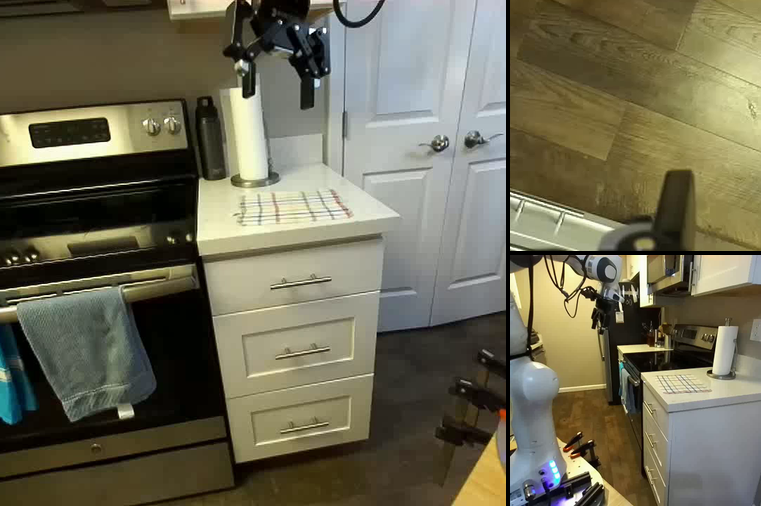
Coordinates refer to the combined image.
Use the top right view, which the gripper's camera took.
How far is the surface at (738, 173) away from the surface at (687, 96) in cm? 23
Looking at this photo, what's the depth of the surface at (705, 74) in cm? 136
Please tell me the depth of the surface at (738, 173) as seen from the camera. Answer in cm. 139
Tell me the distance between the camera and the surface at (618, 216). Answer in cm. 137
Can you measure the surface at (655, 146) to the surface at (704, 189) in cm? 17
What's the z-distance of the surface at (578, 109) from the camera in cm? 135
